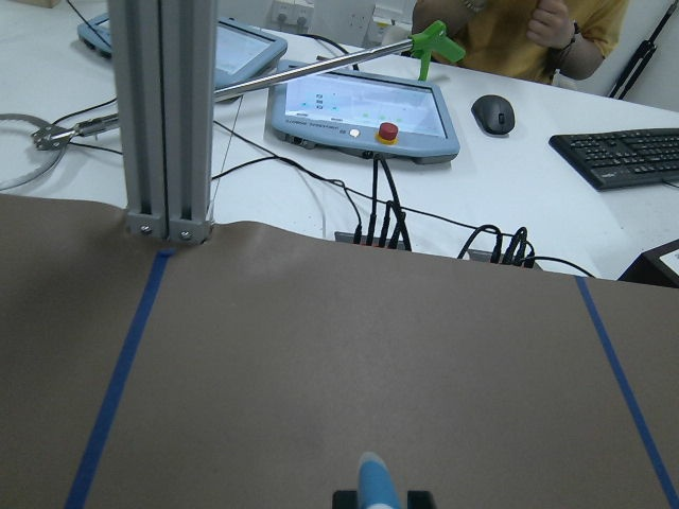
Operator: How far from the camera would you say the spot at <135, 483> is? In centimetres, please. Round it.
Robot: 29cm.
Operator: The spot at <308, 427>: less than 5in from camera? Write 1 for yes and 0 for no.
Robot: 0
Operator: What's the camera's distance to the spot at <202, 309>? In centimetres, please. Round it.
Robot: 38cm.
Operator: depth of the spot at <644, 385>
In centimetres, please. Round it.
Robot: 42cm.
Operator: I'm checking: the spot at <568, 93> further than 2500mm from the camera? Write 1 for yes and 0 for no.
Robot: 0
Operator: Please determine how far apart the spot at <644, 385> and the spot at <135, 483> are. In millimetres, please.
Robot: 405mm.
